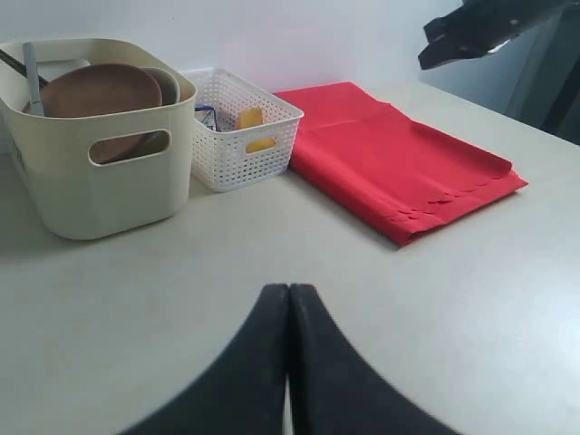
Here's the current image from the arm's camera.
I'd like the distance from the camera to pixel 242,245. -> About 48.4 cm.
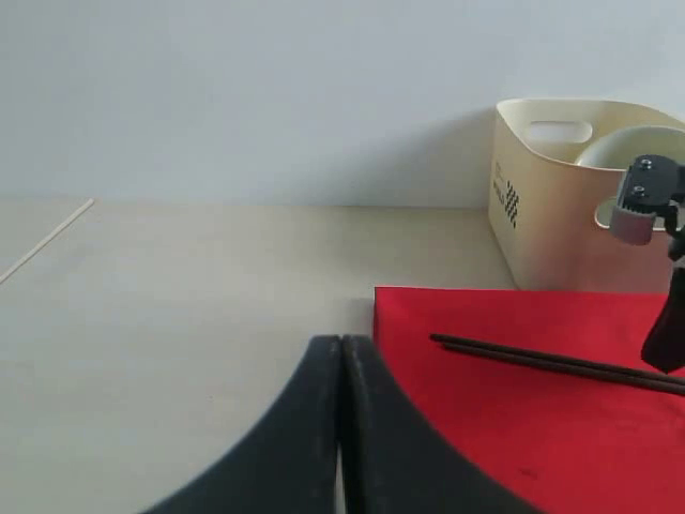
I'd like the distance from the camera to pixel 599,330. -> About 44.4 cm.
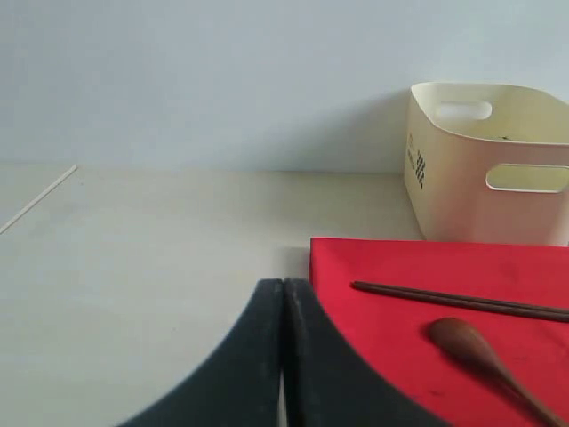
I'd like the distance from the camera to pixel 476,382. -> About 32.9 cm.
